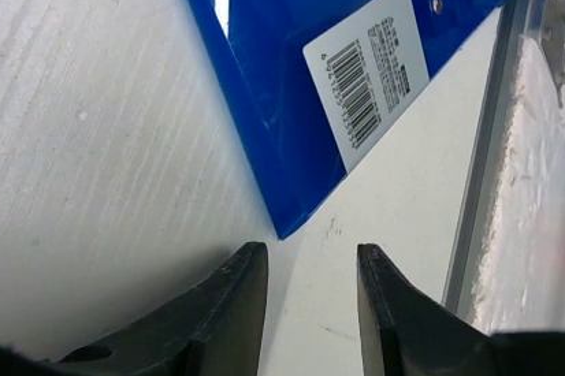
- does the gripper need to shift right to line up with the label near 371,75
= yes
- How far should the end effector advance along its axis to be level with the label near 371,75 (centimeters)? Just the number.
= 6.4
